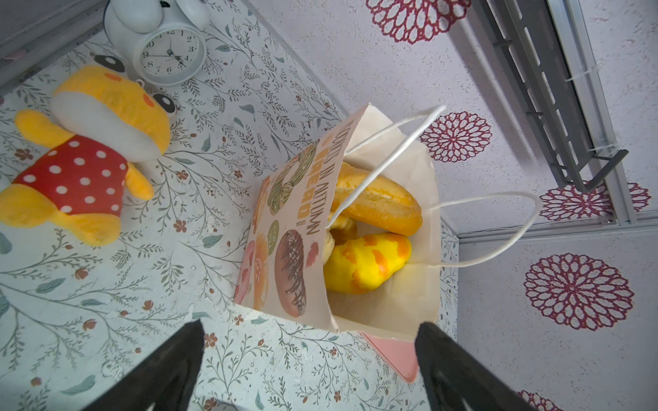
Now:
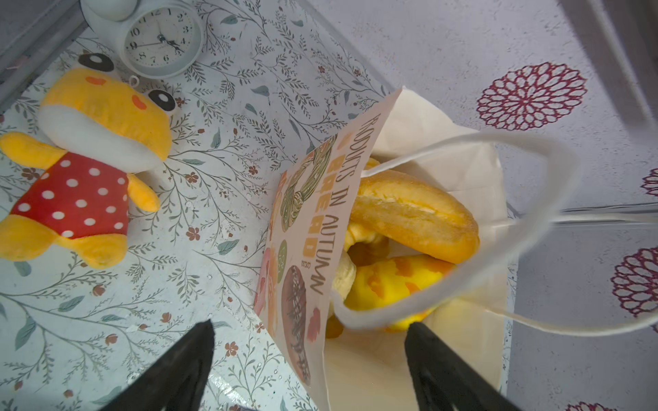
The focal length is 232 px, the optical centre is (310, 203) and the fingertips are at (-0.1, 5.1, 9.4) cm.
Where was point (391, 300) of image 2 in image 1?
[361, 264]
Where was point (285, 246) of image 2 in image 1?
[277, 224]
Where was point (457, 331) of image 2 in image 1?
[409, 287]
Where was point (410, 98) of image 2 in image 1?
[374, 112]
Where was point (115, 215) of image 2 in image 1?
[113, 197]
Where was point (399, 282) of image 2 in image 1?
[367, 250]
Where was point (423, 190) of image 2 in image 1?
[382, 181]
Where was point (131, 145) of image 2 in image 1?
[138, 135]
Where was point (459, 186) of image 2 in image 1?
[407, 184]
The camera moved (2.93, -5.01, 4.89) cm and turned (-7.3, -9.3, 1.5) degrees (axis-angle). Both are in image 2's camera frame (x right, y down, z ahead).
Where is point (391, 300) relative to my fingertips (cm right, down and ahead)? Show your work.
Match in image 1: (361, 264)
Lens distortion: small
Corrected for the turn = (361, 264) rotated by (7.3, 9.3, -1.5) degrees = (402, 234)
Parallax in y = 234 − 300 = -66 px
Pixels from centre = 234 − 203 = 31 px
Depth = (focal length × move down − pixels from centre × move ahead) ÷ parallax = (232 × (-5.01) − 31 × 4.89) ÷ (-66) = (-1162.32 − 151.59) ÷ (-66) = -1313.91 ÷ (-66) = 19.9 cm
Right of the camera ≈ 7.0 cm
Down from the camera ≈ 7.8 cm
From the fingertips = (right, down, depth) − fingertips = (7.0, 7.8, 19.9) − (-0.1, 5.1, 9.4) = (7.1, 2.7, 10.5) cm
Is that point where the fingertips would close? no
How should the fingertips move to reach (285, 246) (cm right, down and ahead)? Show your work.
Match in image 1: (277, 224)
Lens distortion: small
Corrected for the turn = (277, 224) rotated by (7.3, 9.3, -1.5) degrees = (315, 195)
Parallax in y = 195 − 246 = -51 px
Pixels from centre = 195 − 203 = -8 px
Depth = (focal length × move down − pixels from centre × move ahead) ÷ parallax = (232 × (-5.01) − (-8) × 4.89) ÷ (-51) = (-1162.32 − (-39.12)) ÷ (-51) = -1123.2 ÷ (-51) = 22.0 cm
Right of the camera ≈ -2.3 cm
Down from the camera ≈ 3.9 cm
From the fingertips = (right, down, depth) − fingertips = (-2.3, 3.9, 22.0) − (-0.1, 5.1, 9.4) = (-2.2, -1.2, 12.6) cm
Is that point where the fingertips would close? no
